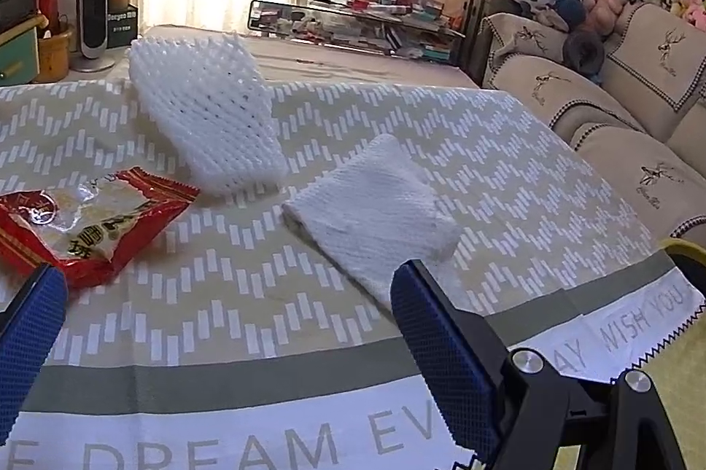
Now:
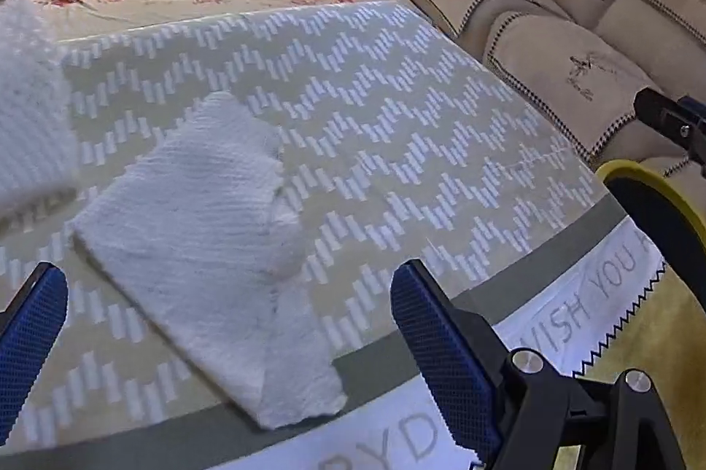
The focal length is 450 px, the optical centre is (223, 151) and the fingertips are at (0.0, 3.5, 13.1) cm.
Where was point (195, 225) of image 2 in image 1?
[379, 216]
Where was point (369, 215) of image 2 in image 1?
[493, 232]
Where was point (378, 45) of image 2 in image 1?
[493, 122]
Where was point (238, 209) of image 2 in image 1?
[410, 208]
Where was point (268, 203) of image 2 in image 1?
[431, 207]
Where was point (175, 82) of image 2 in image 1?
[348, 125]
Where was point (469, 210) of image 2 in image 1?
[560, 242]
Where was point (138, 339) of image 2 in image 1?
[340, 288]
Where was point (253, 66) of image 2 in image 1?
[404, 123]
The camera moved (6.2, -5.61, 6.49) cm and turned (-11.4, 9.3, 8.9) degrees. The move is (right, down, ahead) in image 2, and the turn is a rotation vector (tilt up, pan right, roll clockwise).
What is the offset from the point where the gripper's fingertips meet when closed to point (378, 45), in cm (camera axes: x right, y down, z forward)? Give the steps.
Same point in image 1: (493, 122)
Lens distortion: too large to triangulate
Depth ≈ 32.2 cm
Right of the camera ≈ 11.9 cm
Down from the camera ≈ -8.1 cm
Offset = (right, down, depth) - fingertips = (11.9, -8.1, 32.2) - (0.0, 3.5, 13.1) = (11.9, -11.6, 19.1) cm
Between the fingers? no
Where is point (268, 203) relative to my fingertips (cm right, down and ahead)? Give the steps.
Same point in image 1: (431, 207)
Lens distortion: significant, but it mostly cancels in the depth
With the camera's turn undone = (431, 207) rotated by (11.4, -9.3, -8.9) degrees = (347, 91)
Parallax in y = 91 - 203 = -112 px
Pixels from centre = 91 - 151 = -60 px
Depth = (focal length · move down - pixels from centre · move ahead) / parallax = (450 · (-5.61) - (-60) · 6.49) / (-112) = (-2524.5 - (-389.4)) / (-112) = -2135.1 / (-112) = 19.1 cm
Right of the camera = (x - centre x) · depth / focal length = (268 - 223) · 19.1 / 450 = 1.9 cm
Down from the camera = (y - centre y) · depth / focal length = (203 - 151) · 19.1 / 450 = 2.2 cm
Offset = (right, down, depth) - fingertips = (1.9, 2.2, 19.1) - (0.0, 3.5, 13.1) = (1.9, -1.3, 6.0) cm
Between the fingers? no
